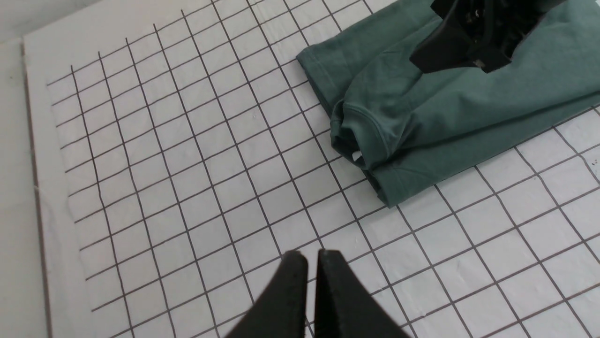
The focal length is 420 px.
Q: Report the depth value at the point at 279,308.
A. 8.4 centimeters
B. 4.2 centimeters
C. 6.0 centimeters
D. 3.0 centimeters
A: A
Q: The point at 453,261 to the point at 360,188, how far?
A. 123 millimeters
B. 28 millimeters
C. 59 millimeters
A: A
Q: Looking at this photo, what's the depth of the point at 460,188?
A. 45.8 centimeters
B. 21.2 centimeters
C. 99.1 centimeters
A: A
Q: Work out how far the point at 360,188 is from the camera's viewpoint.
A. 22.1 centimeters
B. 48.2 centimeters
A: B
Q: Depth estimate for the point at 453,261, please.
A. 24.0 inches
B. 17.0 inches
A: B
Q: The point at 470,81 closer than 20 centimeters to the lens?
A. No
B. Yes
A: A
